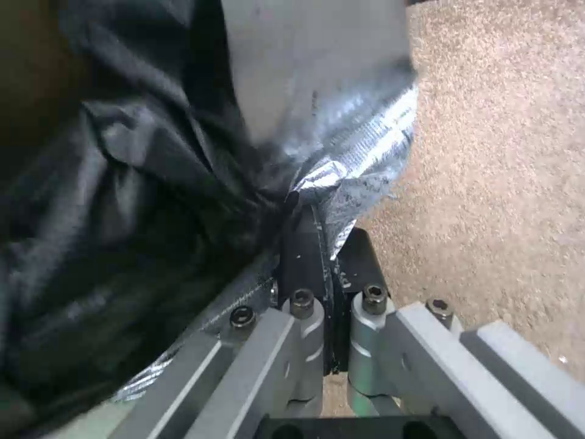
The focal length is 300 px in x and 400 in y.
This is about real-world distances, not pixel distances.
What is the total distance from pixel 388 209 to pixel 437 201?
0.182ft

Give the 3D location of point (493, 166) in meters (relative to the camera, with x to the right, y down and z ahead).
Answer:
(0.233, -0.047, 0.339)

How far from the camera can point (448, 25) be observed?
423mm

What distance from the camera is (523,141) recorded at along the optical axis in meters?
0.343

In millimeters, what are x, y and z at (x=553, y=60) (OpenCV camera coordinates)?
(332, -152, 372)

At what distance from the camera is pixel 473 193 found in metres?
0.334

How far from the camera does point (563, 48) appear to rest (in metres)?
0.375

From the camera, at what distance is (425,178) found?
350mm

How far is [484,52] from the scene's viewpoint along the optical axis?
1.296 ft

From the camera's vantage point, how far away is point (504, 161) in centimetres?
33.9

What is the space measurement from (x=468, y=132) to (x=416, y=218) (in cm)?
11.1

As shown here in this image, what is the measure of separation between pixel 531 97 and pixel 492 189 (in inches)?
4.51

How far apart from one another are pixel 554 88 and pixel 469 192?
0.157m

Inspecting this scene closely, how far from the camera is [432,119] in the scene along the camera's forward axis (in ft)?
1.231
